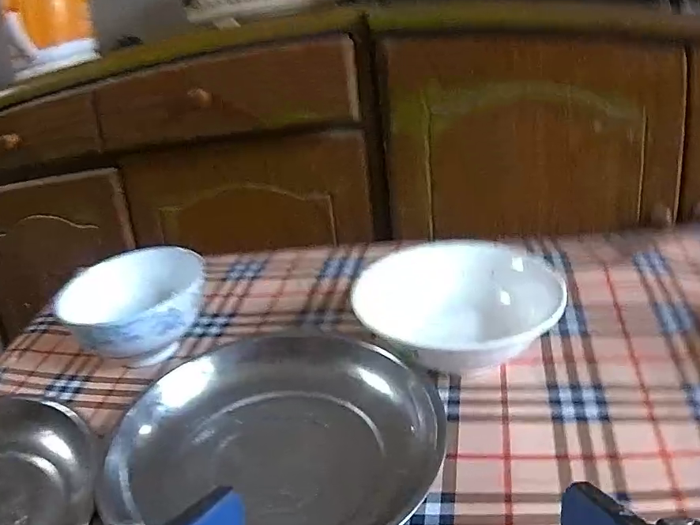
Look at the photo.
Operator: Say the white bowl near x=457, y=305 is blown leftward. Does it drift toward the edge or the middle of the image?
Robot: the middle
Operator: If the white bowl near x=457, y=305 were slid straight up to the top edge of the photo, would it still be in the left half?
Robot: no
